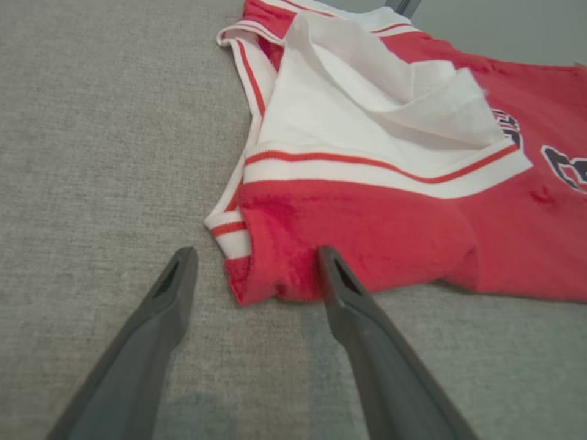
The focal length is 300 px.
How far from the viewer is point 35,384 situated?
0.071 meters

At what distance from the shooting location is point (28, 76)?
0.414 ft

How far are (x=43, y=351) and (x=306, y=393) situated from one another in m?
0.079

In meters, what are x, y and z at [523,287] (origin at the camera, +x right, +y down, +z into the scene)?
(0.104, 0.031, 0.142)

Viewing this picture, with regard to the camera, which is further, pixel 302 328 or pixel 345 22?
pixel 345 22

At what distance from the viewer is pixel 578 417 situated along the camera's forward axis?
12.4cm

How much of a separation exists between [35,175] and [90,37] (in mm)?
100

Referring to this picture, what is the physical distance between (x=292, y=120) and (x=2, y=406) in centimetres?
13.9

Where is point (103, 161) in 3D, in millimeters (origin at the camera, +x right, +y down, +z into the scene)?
(-75, -23, 113)

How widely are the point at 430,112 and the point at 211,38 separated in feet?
0.453

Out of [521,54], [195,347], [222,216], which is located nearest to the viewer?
[195,347]

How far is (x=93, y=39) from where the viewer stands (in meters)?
0.155

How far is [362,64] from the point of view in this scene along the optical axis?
0.532 feet

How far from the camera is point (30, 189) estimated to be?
3.86 inches

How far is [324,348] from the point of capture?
10.3 cm

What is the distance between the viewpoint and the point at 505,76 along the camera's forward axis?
0.986 ft

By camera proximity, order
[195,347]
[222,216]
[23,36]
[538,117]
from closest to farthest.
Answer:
[195,347] < [222,216] < [23,36] < [538,117]

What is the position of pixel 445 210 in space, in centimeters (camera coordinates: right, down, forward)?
(6.2, -0.4, 12.9)

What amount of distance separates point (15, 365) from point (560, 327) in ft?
0.699

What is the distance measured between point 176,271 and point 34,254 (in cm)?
4.9

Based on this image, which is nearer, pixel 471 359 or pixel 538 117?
pixel 471 359

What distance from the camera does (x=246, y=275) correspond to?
10.1cm
